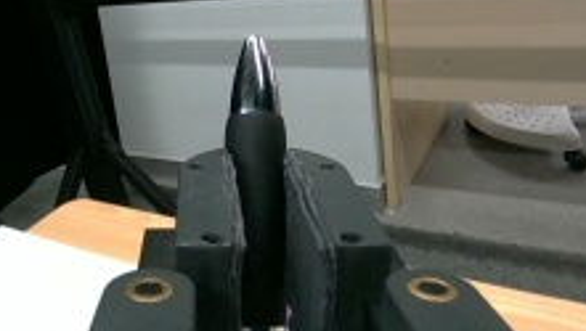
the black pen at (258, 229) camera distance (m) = 0.10
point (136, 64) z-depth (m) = 1.71
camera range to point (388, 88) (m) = 1.45
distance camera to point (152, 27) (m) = 1.62
